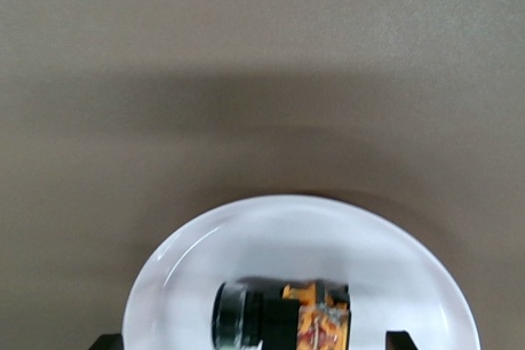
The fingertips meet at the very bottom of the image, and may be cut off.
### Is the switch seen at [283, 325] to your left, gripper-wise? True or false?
False

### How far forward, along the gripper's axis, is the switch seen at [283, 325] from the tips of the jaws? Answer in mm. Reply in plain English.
53 millimeters along the approach axis.

